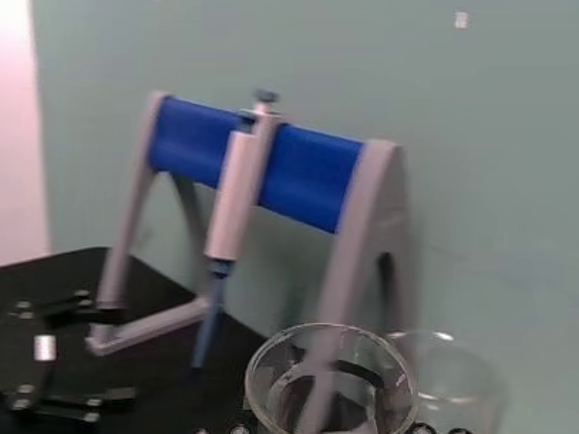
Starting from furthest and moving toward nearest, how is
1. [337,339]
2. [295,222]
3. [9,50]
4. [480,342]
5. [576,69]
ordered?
[9,50], [295,222], [480,342], [576,69], [337,339]

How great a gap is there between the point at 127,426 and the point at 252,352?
171 millimetres

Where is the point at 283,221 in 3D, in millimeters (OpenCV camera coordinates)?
(-6, 5, 608)

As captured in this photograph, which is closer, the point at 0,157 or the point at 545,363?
the point at 545,363

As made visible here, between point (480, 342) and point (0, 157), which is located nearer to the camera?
point (480, 342)

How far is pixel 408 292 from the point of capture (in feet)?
1.491

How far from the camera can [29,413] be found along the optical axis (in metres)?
0.342

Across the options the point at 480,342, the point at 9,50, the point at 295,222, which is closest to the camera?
the point at 480,342

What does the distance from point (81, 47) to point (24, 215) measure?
1.261 ft

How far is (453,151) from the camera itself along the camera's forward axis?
1.455ft

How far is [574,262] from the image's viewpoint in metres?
0.389

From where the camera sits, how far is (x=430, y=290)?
1.584 ft

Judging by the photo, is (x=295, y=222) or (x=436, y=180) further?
(x=295, y=222)

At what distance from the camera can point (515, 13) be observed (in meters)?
0.388

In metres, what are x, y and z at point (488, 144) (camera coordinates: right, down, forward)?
(0.151, -0.055, 0.420)

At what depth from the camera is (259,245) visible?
64.2 cm

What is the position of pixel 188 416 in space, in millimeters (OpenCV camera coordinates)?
(-92, 181, 511)

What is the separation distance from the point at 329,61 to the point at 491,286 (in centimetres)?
24.7

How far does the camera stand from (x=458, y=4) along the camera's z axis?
0.417 m

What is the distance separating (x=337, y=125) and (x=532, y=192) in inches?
7.57

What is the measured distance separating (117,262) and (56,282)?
0.213m

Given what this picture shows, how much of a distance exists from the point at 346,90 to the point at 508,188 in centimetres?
17.5

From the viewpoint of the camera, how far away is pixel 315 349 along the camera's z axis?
6.50 inches
